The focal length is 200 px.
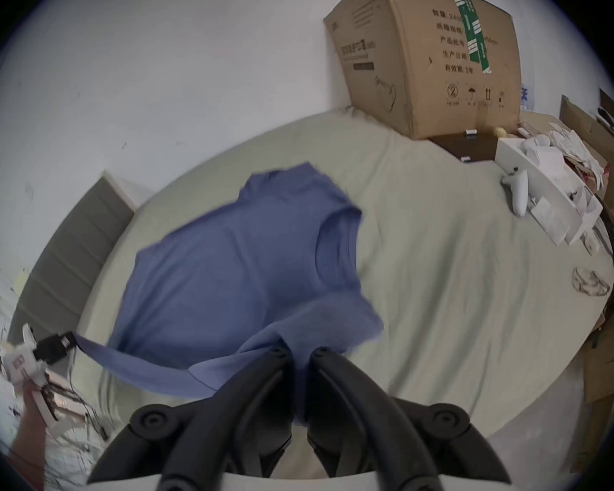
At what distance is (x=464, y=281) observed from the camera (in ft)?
0.68

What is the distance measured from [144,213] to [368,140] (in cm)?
112.8

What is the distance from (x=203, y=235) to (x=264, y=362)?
418 millimetres

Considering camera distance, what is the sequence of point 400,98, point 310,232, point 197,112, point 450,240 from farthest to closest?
point 197,112
point 400,98
point 310,232
point 450,240

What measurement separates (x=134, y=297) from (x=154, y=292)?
10.0 centimetres

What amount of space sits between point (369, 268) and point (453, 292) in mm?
119

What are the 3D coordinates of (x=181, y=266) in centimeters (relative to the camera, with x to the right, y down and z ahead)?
(-27.5, 4.3, 38.4)

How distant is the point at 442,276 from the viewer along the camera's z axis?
0.22 metres

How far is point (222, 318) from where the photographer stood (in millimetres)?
271

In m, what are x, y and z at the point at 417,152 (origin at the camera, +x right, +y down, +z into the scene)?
(0.271, -0.228, 0.417)

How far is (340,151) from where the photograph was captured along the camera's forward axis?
1.681 feet

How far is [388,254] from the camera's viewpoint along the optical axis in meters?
0.27

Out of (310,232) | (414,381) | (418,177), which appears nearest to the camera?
(414,381)

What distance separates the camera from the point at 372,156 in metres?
0.45

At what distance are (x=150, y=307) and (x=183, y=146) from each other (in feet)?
3.10

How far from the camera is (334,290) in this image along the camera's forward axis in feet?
0.84

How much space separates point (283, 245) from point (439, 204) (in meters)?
0.28

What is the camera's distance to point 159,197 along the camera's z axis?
35.43 inches

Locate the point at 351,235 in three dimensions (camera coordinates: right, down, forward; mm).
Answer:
(69, -15, 306)

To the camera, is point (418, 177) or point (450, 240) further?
point (418, 177)

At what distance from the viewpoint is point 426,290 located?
0.22 meters

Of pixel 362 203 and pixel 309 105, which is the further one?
pixel 309 105

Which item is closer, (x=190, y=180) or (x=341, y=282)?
(x=341, y=282)
